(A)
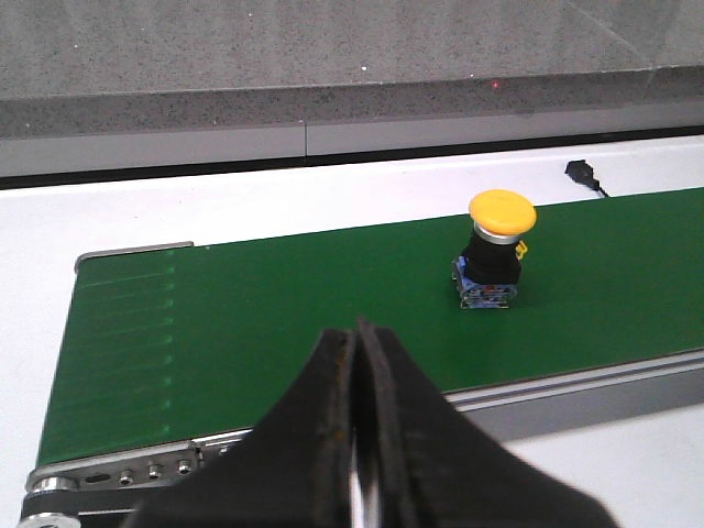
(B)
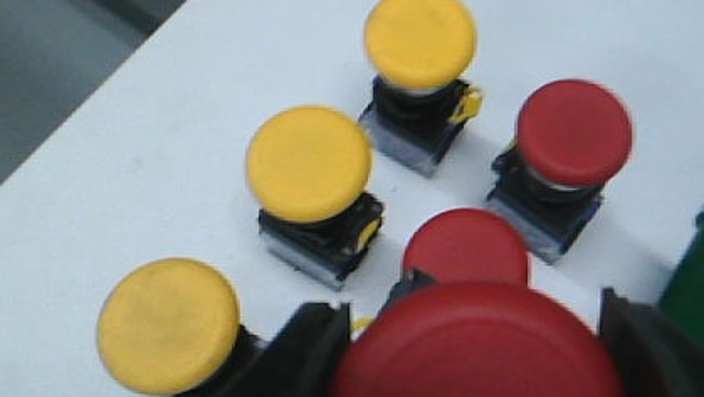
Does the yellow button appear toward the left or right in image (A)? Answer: right
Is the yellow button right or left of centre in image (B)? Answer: left
